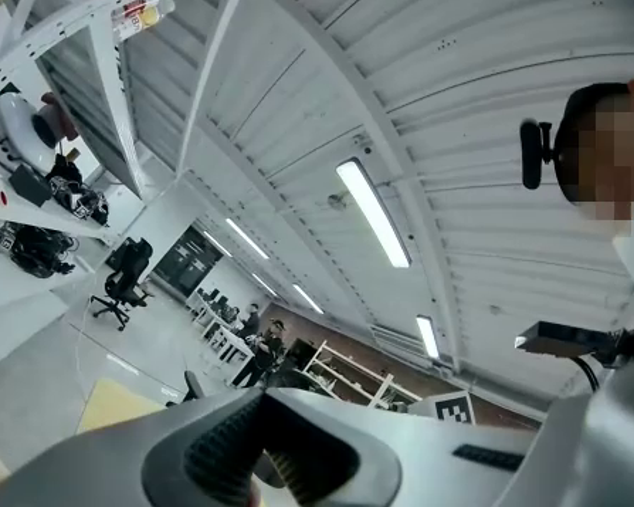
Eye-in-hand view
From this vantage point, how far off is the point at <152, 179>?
Depth: 3742 mm.
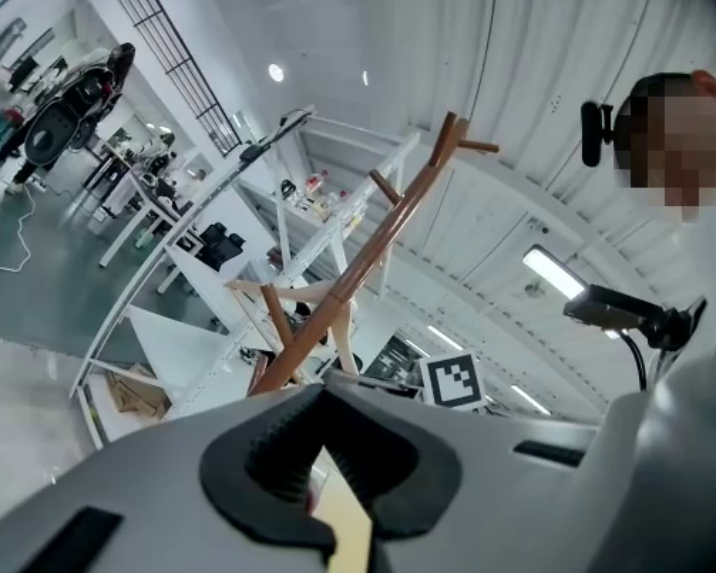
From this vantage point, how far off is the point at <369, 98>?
Depth: 1525 mm.
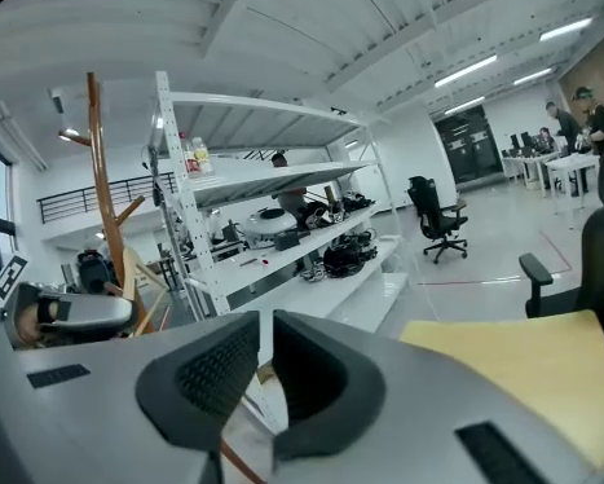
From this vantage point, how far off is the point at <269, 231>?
Depth: 1228 mm.
